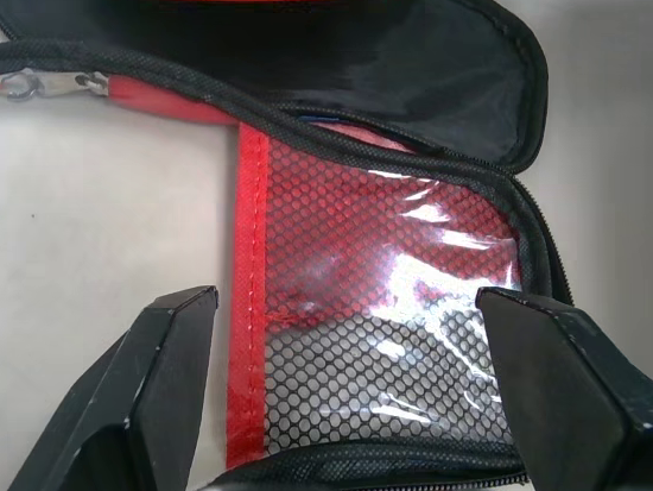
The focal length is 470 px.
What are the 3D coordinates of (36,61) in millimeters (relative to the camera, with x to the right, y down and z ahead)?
(-93, -59, 147)

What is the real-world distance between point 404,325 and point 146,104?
0.114m

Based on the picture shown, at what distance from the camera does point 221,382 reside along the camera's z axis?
133 mm

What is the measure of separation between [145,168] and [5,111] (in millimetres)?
50

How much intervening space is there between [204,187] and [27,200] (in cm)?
5.5

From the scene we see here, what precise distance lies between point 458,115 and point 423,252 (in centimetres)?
7.4

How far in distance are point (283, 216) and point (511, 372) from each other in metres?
0.089

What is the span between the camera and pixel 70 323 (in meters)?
0.131

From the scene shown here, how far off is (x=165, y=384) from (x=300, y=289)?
0.258 feet

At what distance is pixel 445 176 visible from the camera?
18.0cm

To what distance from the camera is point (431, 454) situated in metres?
0.123

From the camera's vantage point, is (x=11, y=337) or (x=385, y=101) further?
(x=385, y=101)

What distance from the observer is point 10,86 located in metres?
0.151

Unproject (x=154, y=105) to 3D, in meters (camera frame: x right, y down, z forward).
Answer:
(-0.059, -0.048, 0.160)

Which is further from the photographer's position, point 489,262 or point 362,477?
point 489,262

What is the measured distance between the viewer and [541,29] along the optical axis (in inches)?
10.17

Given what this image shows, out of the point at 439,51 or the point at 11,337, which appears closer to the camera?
the point at 11,337

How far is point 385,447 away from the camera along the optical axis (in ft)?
0.401

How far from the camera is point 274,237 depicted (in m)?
0.151

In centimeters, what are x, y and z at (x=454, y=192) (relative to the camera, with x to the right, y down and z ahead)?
(4.8, -2.0, 18.0)

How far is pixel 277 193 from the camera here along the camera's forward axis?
159mm
